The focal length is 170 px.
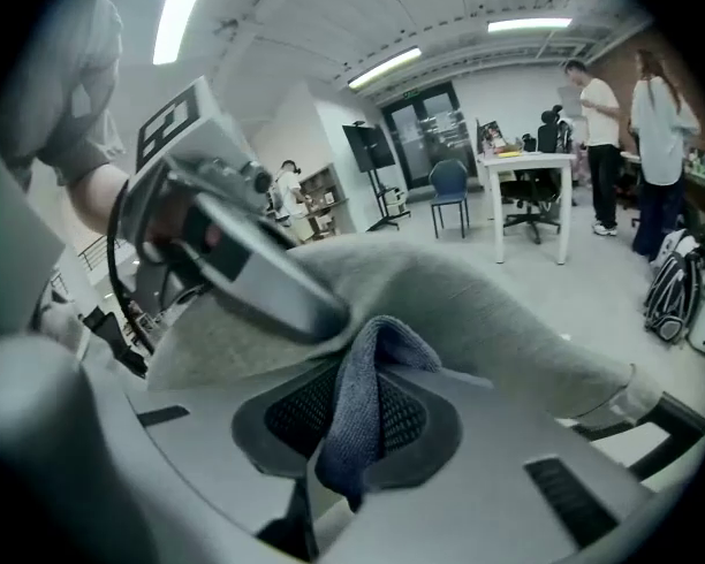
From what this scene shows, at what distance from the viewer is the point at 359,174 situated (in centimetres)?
271.8

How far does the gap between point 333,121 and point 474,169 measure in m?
3.417

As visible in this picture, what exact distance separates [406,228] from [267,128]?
10.870 ft

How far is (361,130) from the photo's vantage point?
2.116 meters

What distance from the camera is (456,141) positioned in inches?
120.20

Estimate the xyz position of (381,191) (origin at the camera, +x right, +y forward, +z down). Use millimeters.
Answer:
(502, 2738, -1539)

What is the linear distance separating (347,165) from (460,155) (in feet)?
9.869

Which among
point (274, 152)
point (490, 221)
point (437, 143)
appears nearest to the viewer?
point (490, 221)

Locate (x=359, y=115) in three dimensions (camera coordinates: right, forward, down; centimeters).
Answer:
(15.1, 264.6, -330.2)

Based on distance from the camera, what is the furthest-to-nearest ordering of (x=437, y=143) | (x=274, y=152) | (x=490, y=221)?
(x=437, y=143) > (x=274, y=152) > (x=490, y=221)

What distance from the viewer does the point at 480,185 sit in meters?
3.294

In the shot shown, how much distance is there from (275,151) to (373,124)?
7.692 ft

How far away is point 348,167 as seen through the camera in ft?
8.285

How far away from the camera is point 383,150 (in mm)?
2510

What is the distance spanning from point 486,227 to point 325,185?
2.423 metres

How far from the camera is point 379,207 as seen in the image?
307.4 centimetres

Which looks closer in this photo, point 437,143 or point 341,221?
point 341,221

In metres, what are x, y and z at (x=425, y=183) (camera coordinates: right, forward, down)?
(1.986, 4.130, -2.659)

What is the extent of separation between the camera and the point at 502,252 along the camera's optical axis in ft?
3.595

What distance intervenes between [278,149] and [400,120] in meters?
3.183

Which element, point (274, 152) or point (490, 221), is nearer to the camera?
point (490, 221)

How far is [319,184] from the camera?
267.5cm
